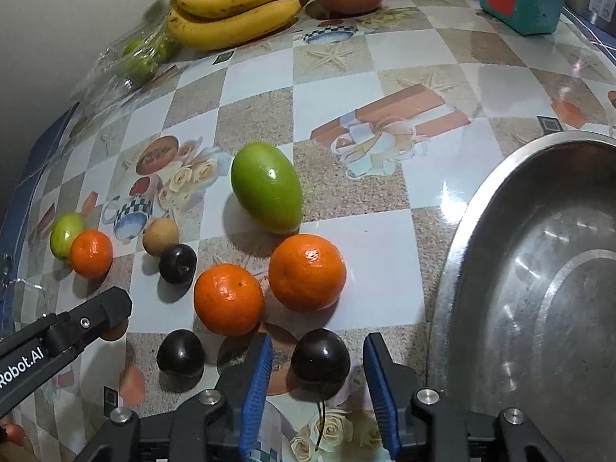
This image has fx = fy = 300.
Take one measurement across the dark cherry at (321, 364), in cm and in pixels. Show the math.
Physical span ≈ 2.9 cm
Edge pixels: (295, 346), (345, 381)
Span in the image = √((345 − 295)² + (381 − 346)²) = 61 px
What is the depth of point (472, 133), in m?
0.157
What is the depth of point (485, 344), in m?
0.124
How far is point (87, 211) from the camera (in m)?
0.245
